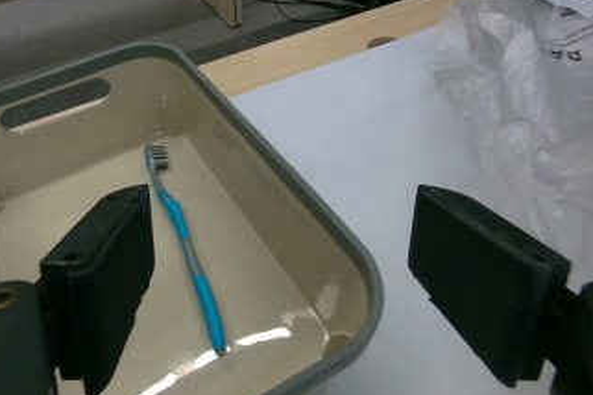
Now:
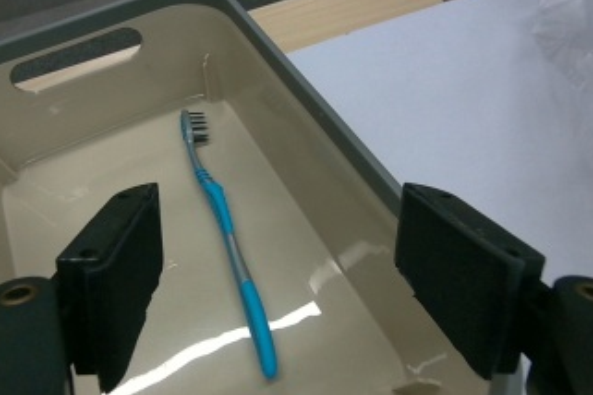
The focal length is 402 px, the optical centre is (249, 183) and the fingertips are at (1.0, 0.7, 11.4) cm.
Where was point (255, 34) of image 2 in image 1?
[199, 77]
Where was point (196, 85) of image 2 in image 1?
[158, 124]
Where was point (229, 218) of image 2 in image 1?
[185, 227]
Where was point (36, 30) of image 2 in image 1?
[20, 82]
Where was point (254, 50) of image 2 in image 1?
[199, 91]
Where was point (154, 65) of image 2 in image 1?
[121, 108]
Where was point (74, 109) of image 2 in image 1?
[54, 147]
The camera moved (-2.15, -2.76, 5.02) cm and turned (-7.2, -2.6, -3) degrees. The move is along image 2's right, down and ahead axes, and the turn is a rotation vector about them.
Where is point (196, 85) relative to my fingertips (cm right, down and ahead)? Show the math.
Same point in image 1: (158, 124)
Lens distortion: small
Without the rotation = (158, 124) rotated by (7.2, 2.6, 3) degrees = (179, 68)
Shift in x = 179 − 196 = -17 px
Pixels from centre = 179 − 249 = -70 px
Depth = (focal length × move right − pixels from centre × move ahead) ÷ shift = (402 × (-2.15) − (-70) × 5.02) ÷ (-17) = (-864.3 − (-351.4)) ÷ (-17) = -512.9 ÷ (-17) = 30.2 cm
Right of the camera = (x − centre x) × depth ÷ focal length = (196 − 249) × 30.2 ÷ 402 = -4.0 cm
Down from the camera = (y − centre y) × depth ÷ focal length = (85 − 183) × 30.2 ÷ 402 = -7.4 cm
Offset = (right, down, depth) − fingertips = (-4.0, -7.4, 30.2) − (1.0, 0.7, 11.4) = (-5.0, -8.1, 18.8) cm
Between the fingers? no
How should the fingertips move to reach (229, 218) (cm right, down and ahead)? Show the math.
Same point in image 1: (185, 227)
Lens distortion: small
Without the rotation = (185, 227) rotated by (7.2, 2.6, 3) degrees = (203, 173)
Shift in y = 173 − 218 = -45 px
Pixels from centre = 173 − 183 = -10 px
Depth = (focal length × move down − pixels from centre × move ahead) ÷ shift = (402 × (-2.76) − (-10) × 5.02) ÷ (-45) = (-1109.52 − (-50.2)) ÷ (-45) = -1059.32 ÷ (-45) = 23.5 cm
Right of the camera = (x − centre x) × depth ÷ focal length = (229 − 249) × 23.5 ÷ 402 = -1.2 cm
Down from the camera = (y − centre y) × depth ÷ focal length = (218 − 183) × 23.5 ÷ 402 = 2.0 cm
Offset = (right, down, depth) − fingertips = (-1.2, 2.0, 23.5) − (1.0, 0.7, 11.4) = (-2.2, 1.3, 12.1) cm
Between the fingers? no
